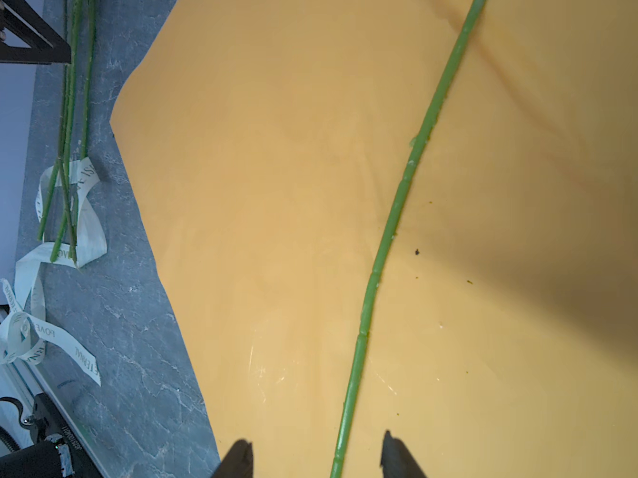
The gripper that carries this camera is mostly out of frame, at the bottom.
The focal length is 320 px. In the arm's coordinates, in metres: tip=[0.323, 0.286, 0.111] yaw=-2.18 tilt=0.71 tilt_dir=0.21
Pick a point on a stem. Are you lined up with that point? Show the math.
Stem: pixel (365, 317)
Where the gripper would land if lowered straight down: (406, 372)
Gap right in the picture ≈ -0.023 m
Gap up in the picture ≈ 0.028 m
Picture right, in the arm's axes = (cos(yaw), sin(yaw)) = (cos(-2.18), sin(-2.18)) = (-0.572, -0.820)
Picture up, in the arm's axes = (-sin(yaw), cos(yaw)) = (0.820, -0.572)
Move = gap right · picture right + gap up · picture up = -0.023 · (-0.572, -0.820) + 0.028 · (0.820, -0.572) = (0.036, 0.003) m
Target = tip + move = (0.323, 0.286) + (0.036, 0.003) = (0.359, 0.289) m
Distance to move = √(0.036² + 0.003²) = 0.036 m
Lined up (within 0.02 m)? 0.036 ≥ 0.02, so no
